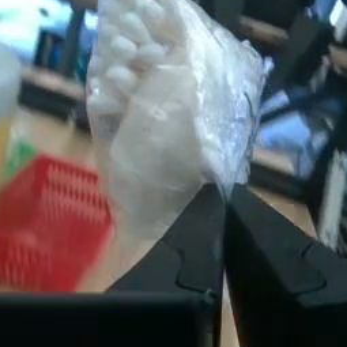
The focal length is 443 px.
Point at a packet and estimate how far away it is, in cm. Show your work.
Position in the image: (158, 82)
Opposite edges: (87, 83), (258, 106)
Size in the image = √((258 - 87)² + (106 - 83)²) = 173 px
Physical size ≈ 4.6 cm
Depth = focal length × physical size / size in the image = 443 × 4.6 / 173 = 11.8 cm
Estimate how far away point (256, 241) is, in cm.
7.5
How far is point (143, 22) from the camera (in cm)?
11.4
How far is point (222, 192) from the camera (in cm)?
10.0
